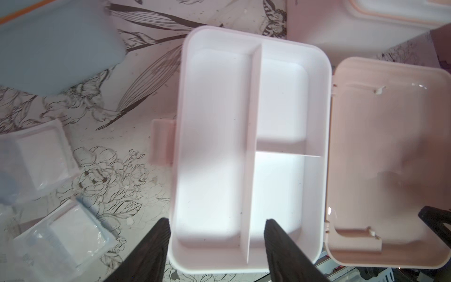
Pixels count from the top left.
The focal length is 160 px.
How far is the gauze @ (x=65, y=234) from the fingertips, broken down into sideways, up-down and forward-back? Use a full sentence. The end effector reaches the gauze @ (x=65, y=234) with its fingertips after moving 22.9 cm left, 14.0 cm down and 8.8 cm forward.
